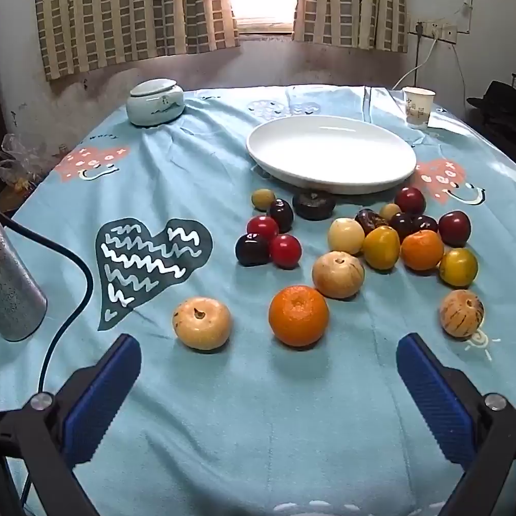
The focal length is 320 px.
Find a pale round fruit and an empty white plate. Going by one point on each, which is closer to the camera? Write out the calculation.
Pale round fruit: at (202, 323), depth: about 22.8 cm
Empty white plate: at (331, 154), depth: about 47.8 cm
Comparison: 22.8 < 47.8
Answer: pale round fruit
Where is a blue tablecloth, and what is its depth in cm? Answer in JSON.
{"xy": [216, 412], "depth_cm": 19.5}
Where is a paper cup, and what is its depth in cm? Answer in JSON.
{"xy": [417, 105], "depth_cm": 56.0}
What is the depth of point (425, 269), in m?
0.284
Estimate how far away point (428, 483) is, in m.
0.138
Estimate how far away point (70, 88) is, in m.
1.112
